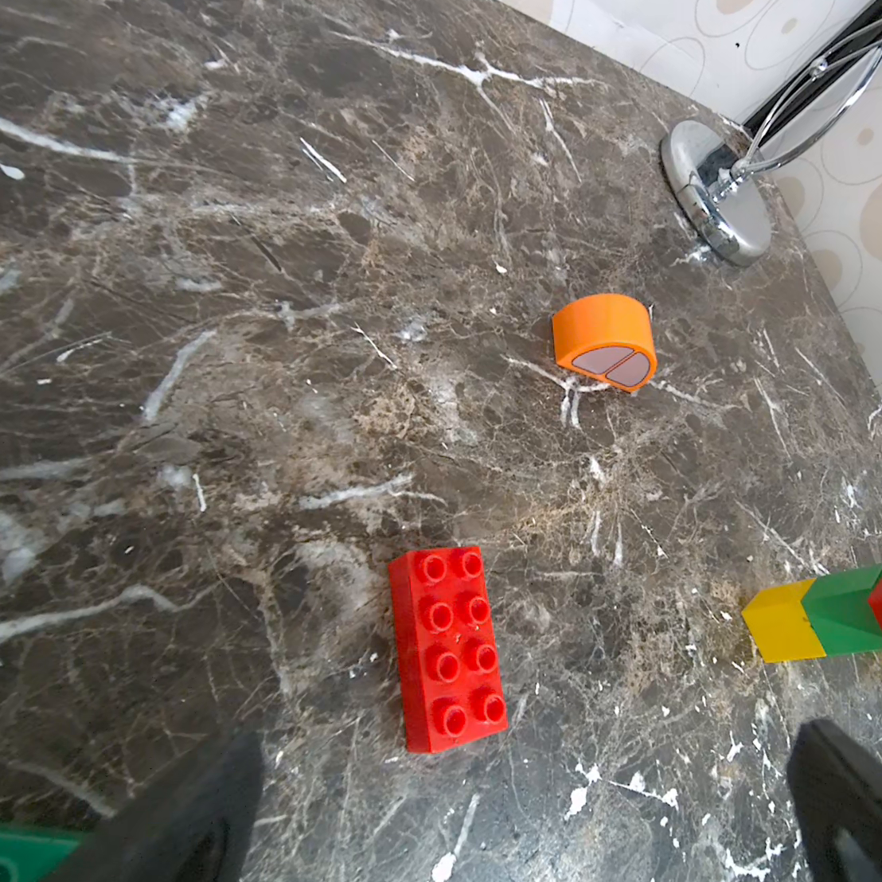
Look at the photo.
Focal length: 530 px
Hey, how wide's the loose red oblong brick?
~36 millimetres
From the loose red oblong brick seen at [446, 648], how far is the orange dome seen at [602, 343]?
~175 millimetres
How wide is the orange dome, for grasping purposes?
~57 millimetres
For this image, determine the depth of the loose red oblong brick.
~191 millimetres
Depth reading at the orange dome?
~295 millimetres
